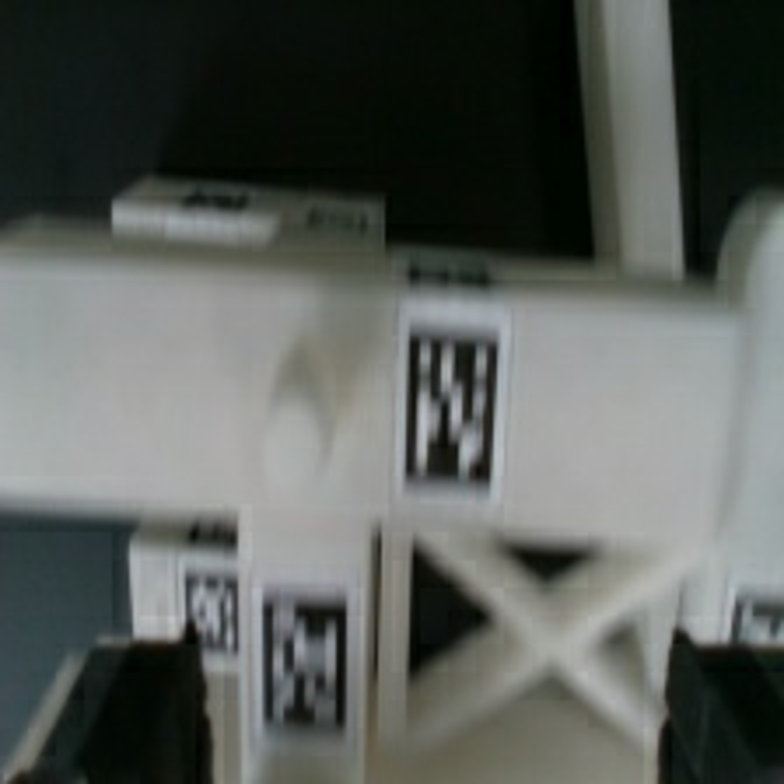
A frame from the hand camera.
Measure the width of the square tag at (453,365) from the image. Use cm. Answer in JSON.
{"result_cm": 2.4}
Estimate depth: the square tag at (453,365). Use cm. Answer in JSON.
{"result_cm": 12.2}
